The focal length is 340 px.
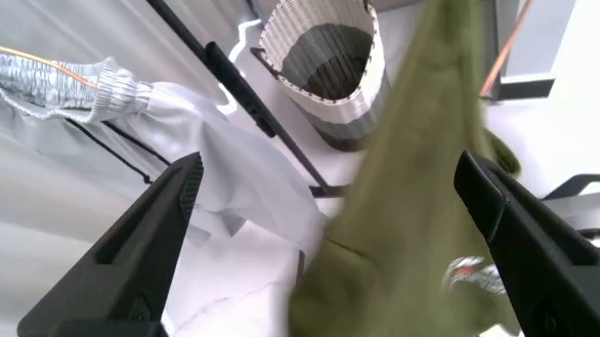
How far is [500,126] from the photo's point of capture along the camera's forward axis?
3.565 feet

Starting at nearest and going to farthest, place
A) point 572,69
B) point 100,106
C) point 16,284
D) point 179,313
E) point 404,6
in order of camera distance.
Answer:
point 100,106 < point 16,284 < point 572,69 < point 179,313 < point 404,6

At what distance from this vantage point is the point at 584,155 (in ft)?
3.128

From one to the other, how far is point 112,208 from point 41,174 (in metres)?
0.257

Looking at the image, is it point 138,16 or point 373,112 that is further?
point 138,16

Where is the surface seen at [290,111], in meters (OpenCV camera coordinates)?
(-0.043, -0.253, 1.473)

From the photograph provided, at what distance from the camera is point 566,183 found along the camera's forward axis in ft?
2.417

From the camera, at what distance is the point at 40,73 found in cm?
32.0

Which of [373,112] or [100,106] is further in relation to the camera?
[373,112]

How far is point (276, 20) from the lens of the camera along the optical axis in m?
1.110

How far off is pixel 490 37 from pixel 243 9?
1253mm

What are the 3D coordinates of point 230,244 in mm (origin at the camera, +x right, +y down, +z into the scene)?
(-272, 299, 1307)

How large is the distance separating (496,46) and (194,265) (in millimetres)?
1434

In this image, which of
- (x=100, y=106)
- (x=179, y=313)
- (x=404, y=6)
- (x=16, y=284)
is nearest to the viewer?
(x=100, y=106)

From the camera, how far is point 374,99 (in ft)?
3.148

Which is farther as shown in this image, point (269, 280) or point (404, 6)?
point (404, 6)

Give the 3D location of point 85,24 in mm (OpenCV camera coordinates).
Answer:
(-680, -458, 1047)

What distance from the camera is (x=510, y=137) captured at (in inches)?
41.60

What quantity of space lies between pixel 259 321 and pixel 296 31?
3.359ft

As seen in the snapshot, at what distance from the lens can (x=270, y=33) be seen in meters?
1.082

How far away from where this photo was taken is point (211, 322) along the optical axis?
119.6 cm

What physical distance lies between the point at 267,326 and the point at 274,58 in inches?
35.43

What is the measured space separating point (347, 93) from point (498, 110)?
1.816 ft
